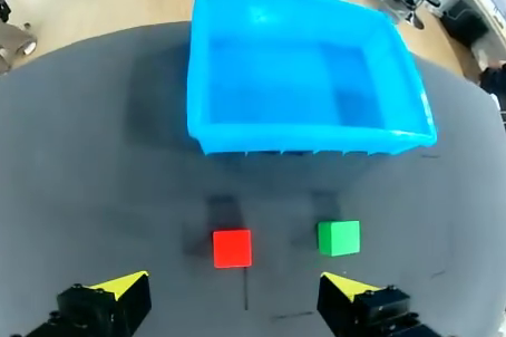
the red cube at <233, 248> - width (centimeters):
3
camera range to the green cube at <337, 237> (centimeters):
19
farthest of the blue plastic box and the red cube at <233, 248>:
blue plastic box
